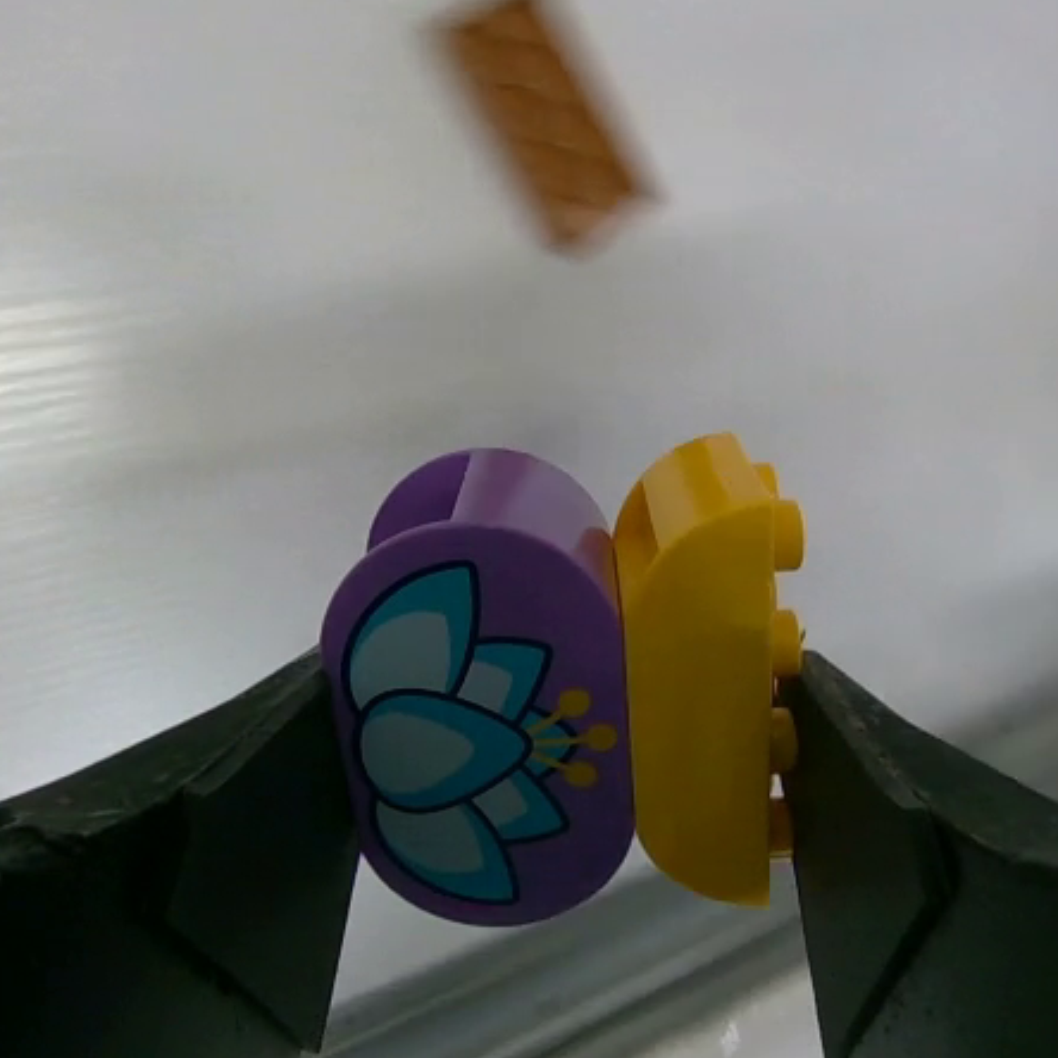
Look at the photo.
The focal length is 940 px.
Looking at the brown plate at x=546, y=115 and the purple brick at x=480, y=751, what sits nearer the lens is the purple brick.
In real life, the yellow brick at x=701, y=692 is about 6.4 centimeters long.
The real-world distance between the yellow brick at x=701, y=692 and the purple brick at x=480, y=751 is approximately 3.0 centimeters.
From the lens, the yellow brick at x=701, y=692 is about 12.1 centimeters away.
